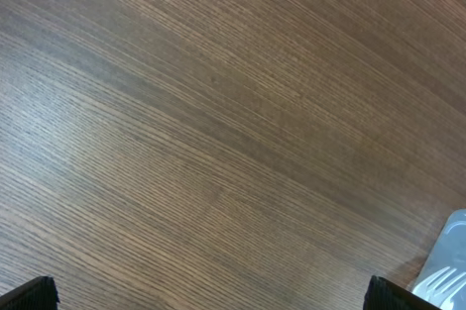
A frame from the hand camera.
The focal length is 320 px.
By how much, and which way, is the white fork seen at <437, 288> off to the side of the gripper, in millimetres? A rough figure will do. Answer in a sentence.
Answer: To line the gripper up with the white fork seen at <437, 288>, it needs to move 207 mm right.
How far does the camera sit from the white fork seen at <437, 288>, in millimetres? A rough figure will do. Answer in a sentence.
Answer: The camera is separated from the white fork seen at <437, 288> by 292 mm.
